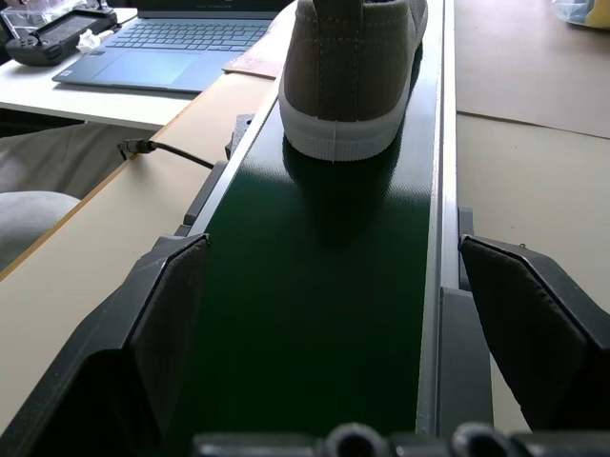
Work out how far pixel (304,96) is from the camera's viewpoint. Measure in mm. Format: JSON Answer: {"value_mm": 170}
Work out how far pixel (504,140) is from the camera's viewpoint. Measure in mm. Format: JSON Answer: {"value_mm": 261}
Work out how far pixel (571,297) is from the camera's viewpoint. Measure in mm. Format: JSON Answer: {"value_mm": 67}
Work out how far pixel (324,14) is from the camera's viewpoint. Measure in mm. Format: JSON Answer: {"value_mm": 146}
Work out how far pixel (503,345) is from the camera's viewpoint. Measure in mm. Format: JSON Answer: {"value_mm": 82}
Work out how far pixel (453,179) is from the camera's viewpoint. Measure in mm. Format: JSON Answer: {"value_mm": 167}
